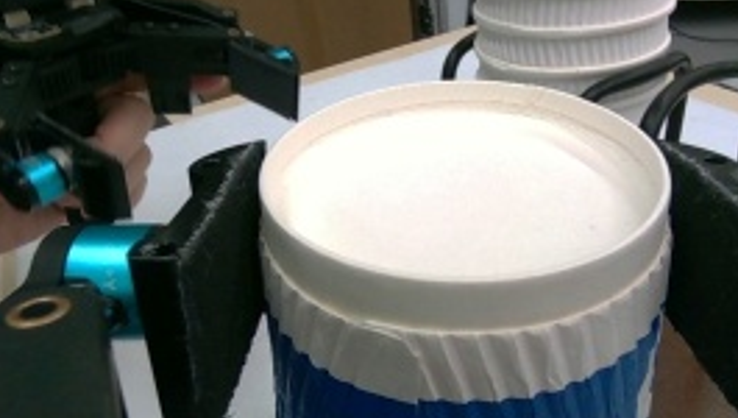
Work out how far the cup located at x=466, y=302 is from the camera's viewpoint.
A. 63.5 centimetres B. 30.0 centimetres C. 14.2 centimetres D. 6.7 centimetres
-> D
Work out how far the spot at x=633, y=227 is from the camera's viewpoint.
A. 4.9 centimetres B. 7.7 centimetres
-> B
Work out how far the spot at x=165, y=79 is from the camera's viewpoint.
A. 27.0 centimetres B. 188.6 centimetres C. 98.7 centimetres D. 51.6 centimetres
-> A
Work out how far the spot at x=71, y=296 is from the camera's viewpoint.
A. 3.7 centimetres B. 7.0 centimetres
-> B
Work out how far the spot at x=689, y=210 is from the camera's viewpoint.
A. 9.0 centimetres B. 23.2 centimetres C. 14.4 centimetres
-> A
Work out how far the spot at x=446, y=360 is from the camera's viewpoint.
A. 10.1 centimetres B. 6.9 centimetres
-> B
